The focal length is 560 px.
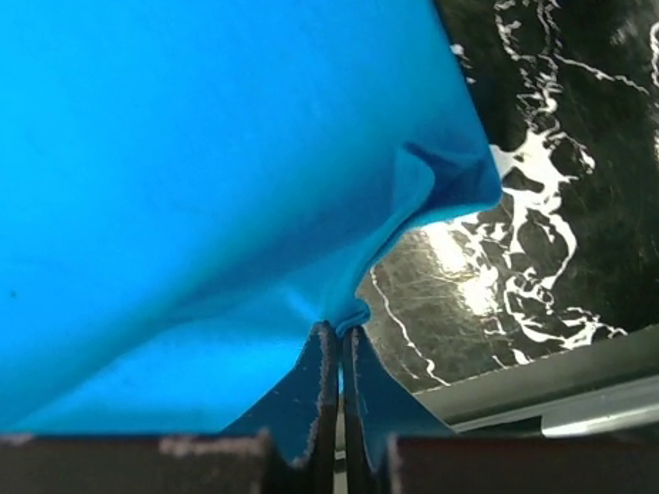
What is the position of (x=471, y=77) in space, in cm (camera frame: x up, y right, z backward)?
(6.8, 5.8, -22.5)

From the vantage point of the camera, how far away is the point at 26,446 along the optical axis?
0.034 meters

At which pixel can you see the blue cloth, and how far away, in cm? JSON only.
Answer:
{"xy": [158, 145], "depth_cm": 30.0}

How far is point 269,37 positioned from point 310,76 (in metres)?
0.024

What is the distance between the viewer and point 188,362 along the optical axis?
0.379 metres

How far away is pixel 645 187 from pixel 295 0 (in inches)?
6.42

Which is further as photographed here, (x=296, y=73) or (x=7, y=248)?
(x=7, y=248)

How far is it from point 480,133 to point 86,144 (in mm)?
217

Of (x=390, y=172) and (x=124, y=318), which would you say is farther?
(x=124, y=318)

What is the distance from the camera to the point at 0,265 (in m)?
0.404

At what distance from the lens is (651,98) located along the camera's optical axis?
0.205 meters

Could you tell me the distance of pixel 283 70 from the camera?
0.832 ft

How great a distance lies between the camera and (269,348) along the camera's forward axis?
340 mm

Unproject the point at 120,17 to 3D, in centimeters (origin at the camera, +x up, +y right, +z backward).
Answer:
(10.9, -10.0, -27.1)

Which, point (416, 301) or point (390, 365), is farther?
point (390, 365)

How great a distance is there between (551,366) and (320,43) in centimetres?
19.3

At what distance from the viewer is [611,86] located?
20.8 centimetres

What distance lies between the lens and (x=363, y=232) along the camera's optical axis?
10.95 inches
